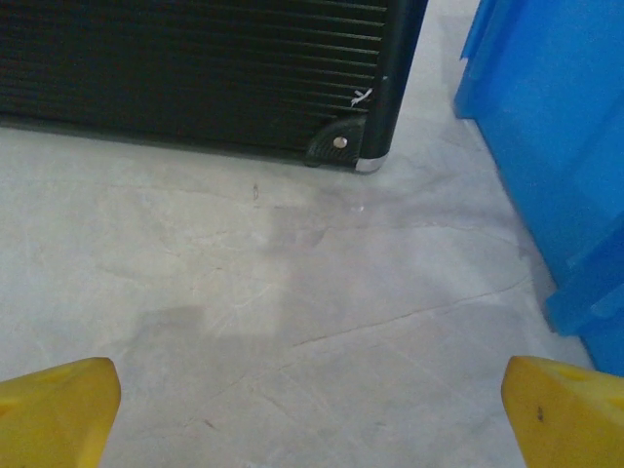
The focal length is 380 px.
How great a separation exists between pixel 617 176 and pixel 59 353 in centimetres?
20.8

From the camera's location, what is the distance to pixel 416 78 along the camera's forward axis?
25.8 cm

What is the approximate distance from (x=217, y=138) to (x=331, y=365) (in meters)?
0.12

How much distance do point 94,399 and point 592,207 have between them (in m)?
0.17

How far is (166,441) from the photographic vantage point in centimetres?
12.7

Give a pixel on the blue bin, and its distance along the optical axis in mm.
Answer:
(546, 117), 162 mm

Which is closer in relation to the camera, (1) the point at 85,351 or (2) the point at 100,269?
(1) the point at 85,351

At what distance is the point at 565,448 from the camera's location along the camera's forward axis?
72 mm

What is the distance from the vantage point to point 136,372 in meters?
0.14

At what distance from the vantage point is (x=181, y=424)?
13.0 centimetres

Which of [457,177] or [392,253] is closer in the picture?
[392,253]

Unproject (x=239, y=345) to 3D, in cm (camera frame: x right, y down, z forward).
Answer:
(-2.6, 4.2, 14.7)

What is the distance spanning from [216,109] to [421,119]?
0.13 m

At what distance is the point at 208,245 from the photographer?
0.17m

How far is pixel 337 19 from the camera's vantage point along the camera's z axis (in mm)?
129

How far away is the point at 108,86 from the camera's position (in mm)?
170

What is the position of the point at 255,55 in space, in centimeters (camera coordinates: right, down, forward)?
(-1.9, -6.9, 14.5)

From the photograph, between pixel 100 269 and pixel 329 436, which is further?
pixel 100 269

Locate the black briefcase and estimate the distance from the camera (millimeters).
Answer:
(196, 68), 154 millimeters
